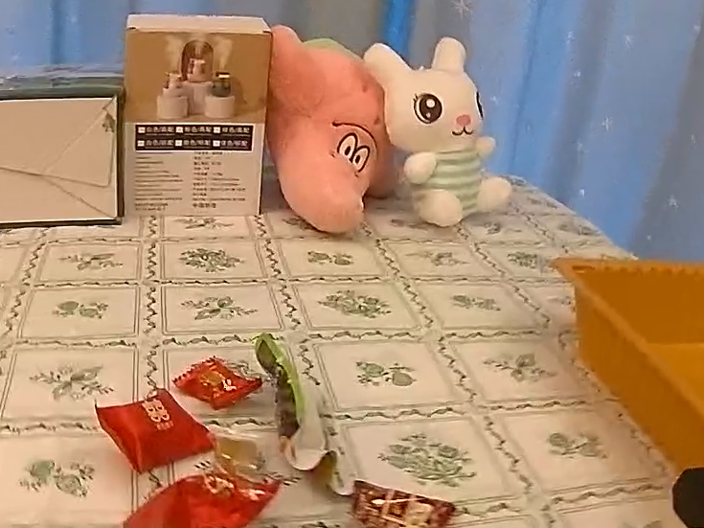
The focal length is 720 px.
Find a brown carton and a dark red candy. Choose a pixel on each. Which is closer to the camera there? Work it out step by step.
Brown carton: at (196, 126), depth ≈ 61.9 cm
Dark red candy: at (402, 509), depth ≈ 33.9 cm
Depths: 33.9 < 61.9
Closer to the camera: dark red candy
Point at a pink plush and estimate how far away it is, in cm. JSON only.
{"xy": [330, 149], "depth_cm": 65.3}
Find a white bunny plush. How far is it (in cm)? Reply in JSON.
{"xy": [441, 130], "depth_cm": 64.6}
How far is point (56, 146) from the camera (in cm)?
57.8
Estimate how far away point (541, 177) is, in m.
0.955
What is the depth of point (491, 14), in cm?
78.4
